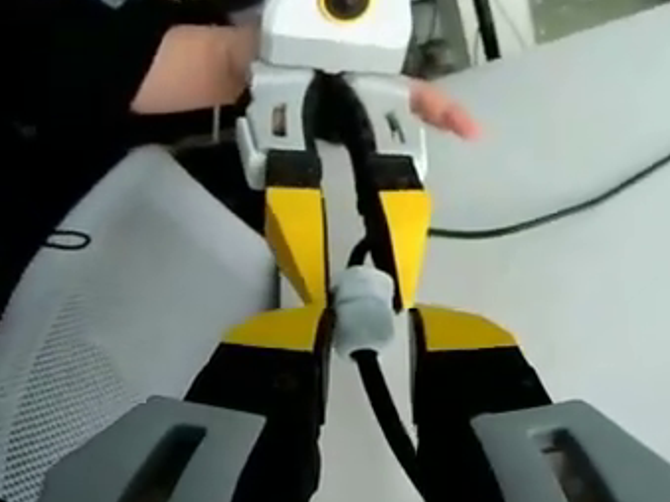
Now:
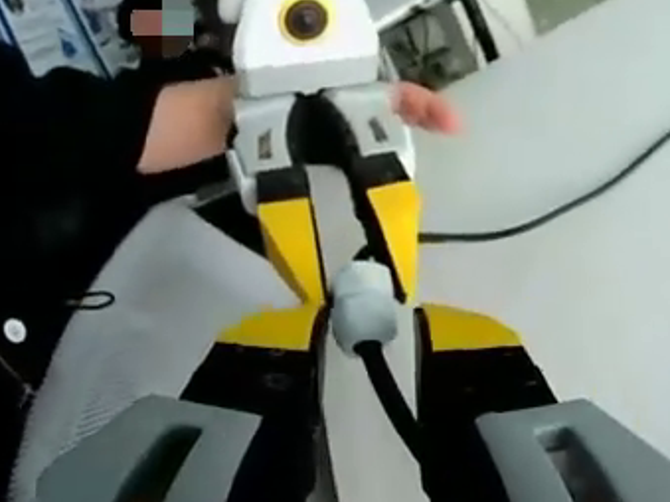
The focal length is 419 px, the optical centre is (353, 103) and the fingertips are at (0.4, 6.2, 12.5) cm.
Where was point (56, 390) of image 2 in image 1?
[13, 331]
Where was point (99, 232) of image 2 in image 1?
[80, 168]
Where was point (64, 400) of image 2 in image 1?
[21, 342]
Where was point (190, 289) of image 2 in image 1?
[168, 245]
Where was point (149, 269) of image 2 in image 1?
[126, 216]
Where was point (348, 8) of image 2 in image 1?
out of view
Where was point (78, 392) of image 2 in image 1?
[36, 335]
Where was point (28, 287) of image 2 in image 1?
out of view
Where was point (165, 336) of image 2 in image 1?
[137, 290]
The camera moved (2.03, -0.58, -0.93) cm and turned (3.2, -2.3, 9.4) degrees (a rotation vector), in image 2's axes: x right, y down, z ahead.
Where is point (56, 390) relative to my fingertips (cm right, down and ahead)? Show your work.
Match in image 1: (13, 331)
Lens distortion: too large to triangulate
Depth ≈ 16.7 cm
Right of the camera ≈ -18.9 cm
Down from the camera ≈ 18.3 cm
Offset = (right, down, depth) - fingertips = (-18.9, 18.3, 16.7) - (0.4, 6.2, 12.5) = (-19.3, 12.1, 4.2) cm
Would the fingertips close on that exact spot? no
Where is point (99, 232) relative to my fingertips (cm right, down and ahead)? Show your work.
Match in image 1: (80, 168)
Lens distortion: too large to triangulate
Depth ≈ 28.2 cm
Right of the camera ≈ -20.5 cm
Down from the camera ≈ 10.4 cm
Offset = (right, down, depth) - fingertips = (-20.5, 10.4, 28.2) - (0.4, 6.2, 12.5) = (-20.9, 4.2, 15.7) cm
Would the fingertips close on that exact spot? no
